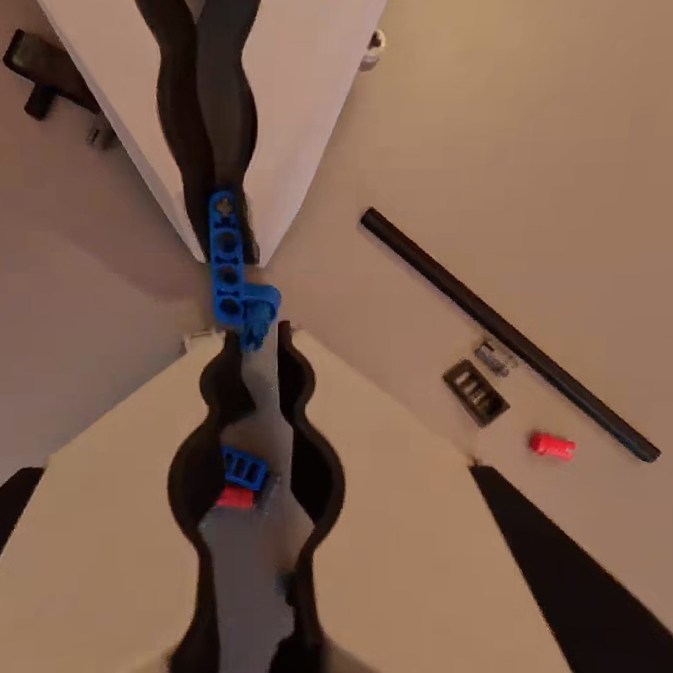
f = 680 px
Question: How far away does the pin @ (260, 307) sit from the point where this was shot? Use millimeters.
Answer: Depth: 159 millimeters.

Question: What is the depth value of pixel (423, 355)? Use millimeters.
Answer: Close to 175 millimeters.

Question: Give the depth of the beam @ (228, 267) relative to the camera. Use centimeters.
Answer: The depth is 15.7 centimeters.

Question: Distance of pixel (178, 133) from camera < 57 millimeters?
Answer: No

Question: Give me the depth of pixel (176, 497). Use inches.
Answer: I'd say 3.4 inches.

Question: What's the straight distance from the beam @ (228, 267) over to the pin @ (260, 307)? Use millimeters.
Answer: Looks like 12 millimeters.

